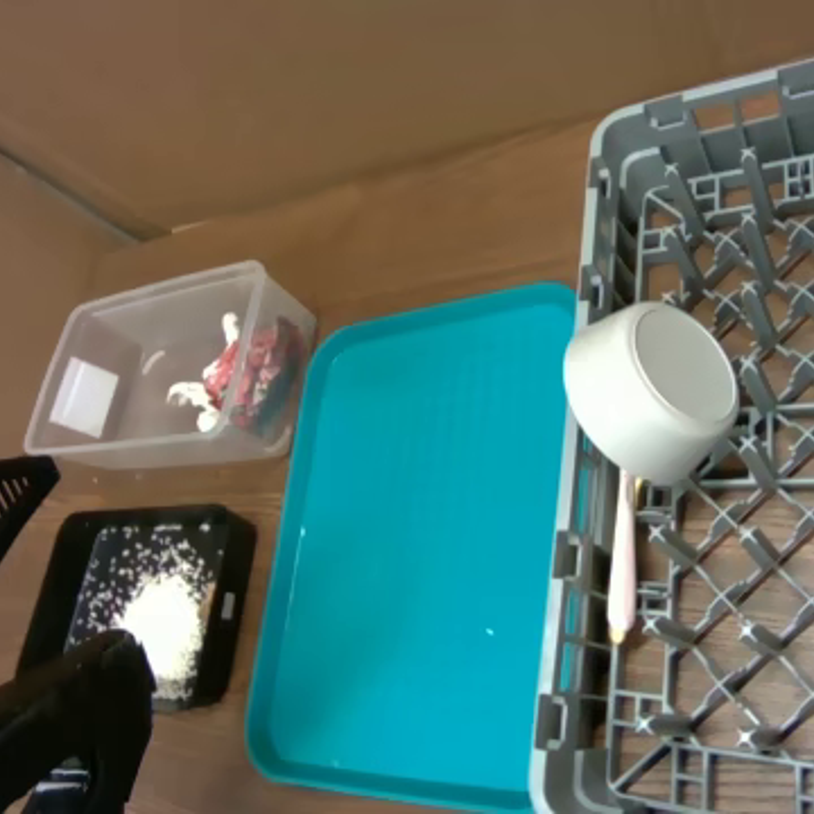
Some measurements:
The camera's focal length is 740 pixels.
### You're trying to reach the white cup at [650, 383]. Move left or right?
Right.

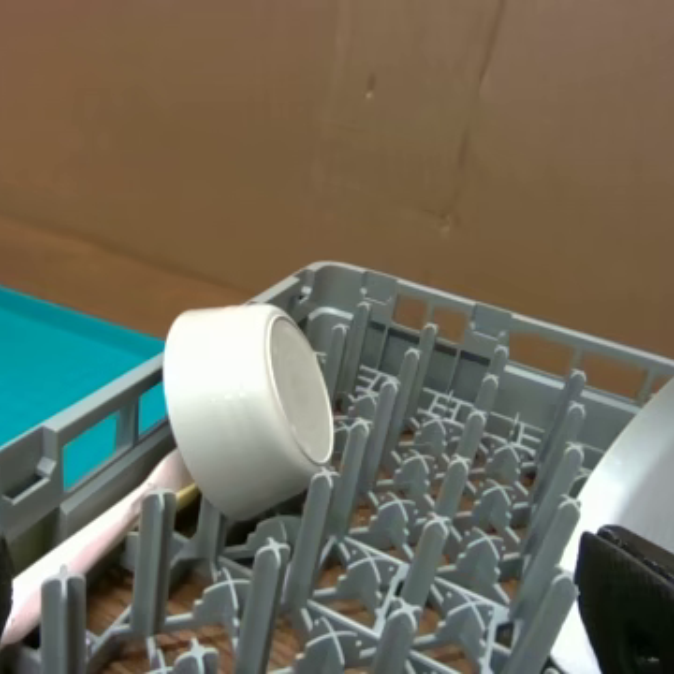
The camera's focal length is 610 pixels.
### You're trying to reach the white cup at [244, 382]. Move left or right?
Left.

